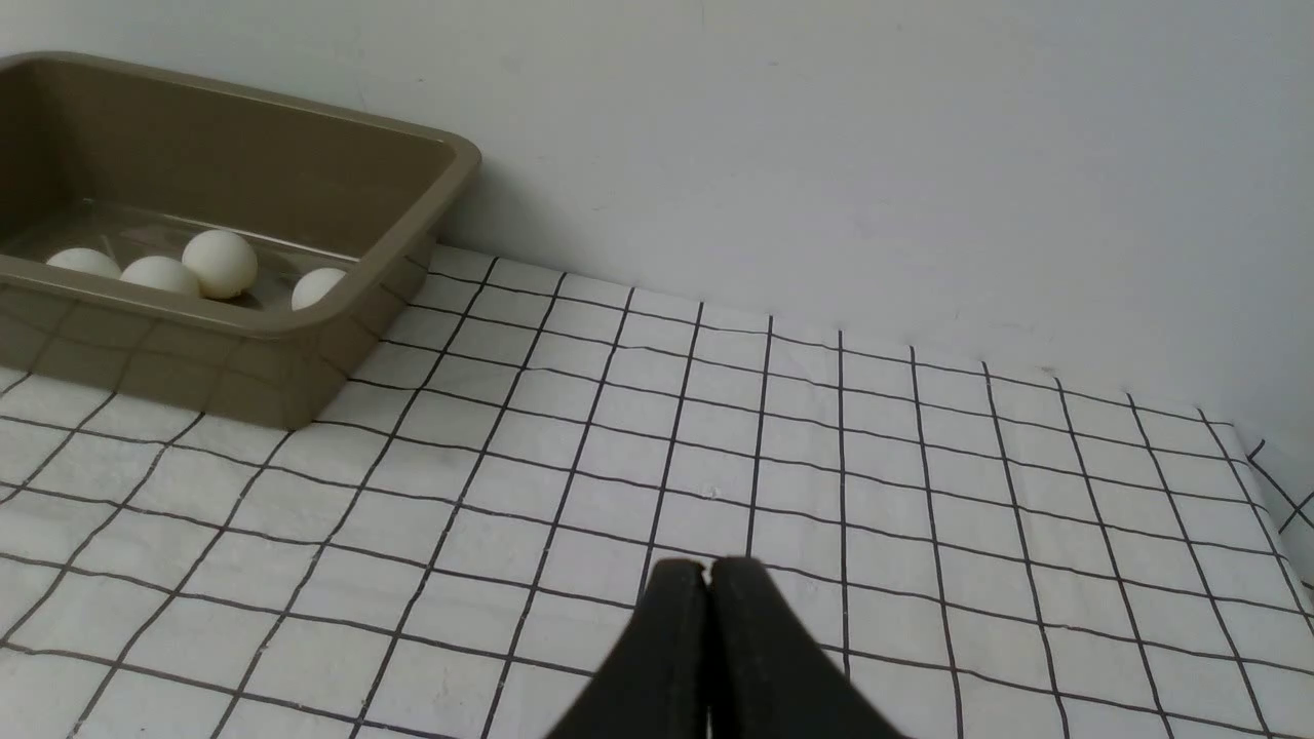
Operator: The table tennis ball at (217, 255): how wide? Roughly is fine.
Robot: Just about 3 cm.
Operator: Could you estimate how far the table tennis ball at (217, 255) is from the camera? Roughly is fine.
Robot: About 54 cm.
